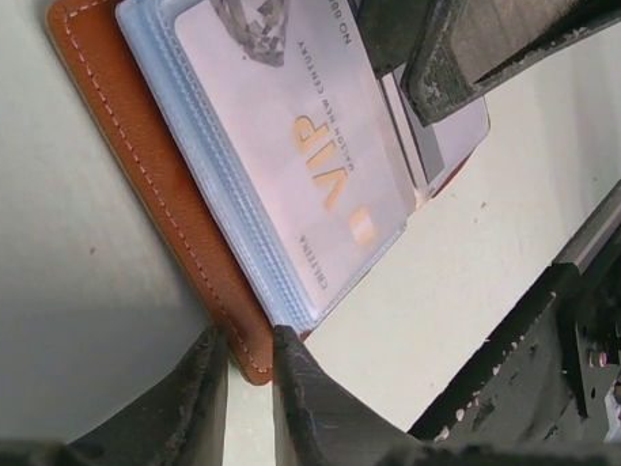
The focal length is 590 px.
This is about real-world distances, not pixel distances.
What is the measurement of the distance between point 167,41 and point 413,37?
77mm

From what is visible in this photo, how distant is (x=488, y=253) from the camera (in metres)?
0.259

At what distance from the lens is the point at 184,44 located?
0.128 m

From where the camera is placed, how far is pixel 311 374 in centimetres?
10.7

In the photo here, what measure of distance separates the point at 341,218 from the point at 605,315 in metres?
0.231

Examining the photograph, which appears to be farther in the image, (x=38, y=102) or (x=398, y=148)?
(x=398, y=148)

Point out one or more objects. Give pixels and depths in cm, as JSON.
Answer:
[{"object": "pale card", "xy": [302, 144], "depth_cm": 15.6}]

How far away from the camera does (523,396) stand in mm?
285

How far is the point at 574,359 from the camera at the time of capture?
1.030 ft

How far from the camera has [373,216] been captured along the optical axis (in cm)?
18.0

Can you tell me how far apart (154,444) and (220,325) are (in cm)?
7.2

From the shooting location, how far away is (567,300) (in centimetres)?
31.6

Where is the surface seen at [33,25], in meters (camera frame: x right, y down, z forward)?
(-0.057, -0.042, 0.116)

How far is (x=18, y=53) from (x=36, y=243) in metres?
0.038

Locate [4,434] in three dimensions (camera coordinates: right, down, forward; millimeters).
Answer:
(-62, 41, 111)

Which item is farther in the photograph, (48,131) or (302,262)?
(302,262)

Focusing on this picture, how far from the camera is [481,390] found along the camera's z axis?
0.836 ft

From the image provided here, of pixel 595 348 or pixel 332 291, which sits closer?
pixel 332 291
